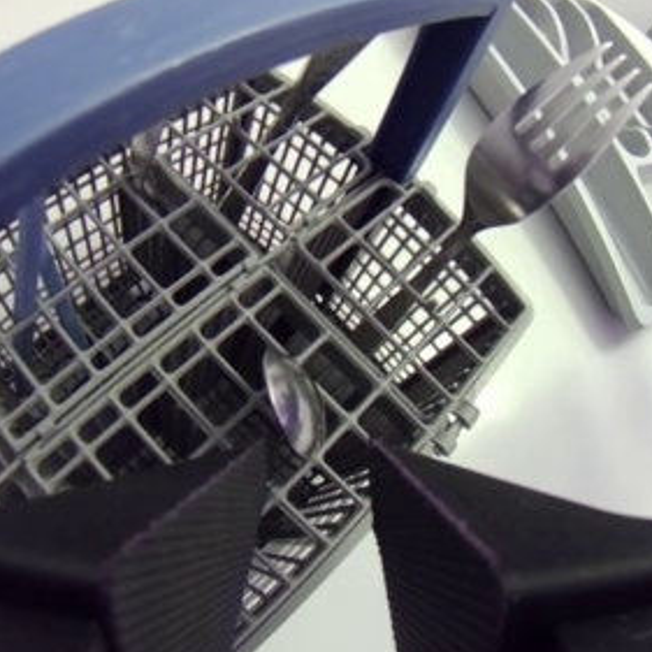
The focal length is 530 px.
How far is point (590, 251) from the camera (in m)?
0.344
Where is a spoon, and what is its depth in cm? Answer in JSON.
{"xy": [286, 402], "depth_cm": 13.4}
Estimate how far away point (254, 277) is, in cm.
14.9
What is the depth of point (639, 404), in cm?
32.7
